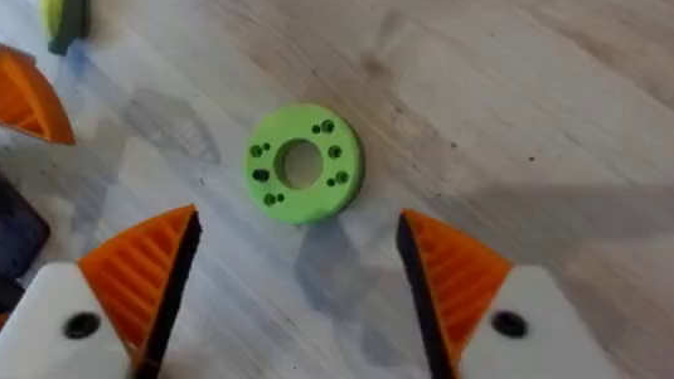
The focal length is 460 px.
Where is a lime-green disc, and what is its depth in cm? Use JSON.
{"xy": [300, 122], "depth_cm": 33.7}
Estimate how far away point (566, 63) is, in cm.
29.8
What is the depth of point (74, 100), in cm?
42.6
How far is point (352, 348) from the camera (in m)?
0.35
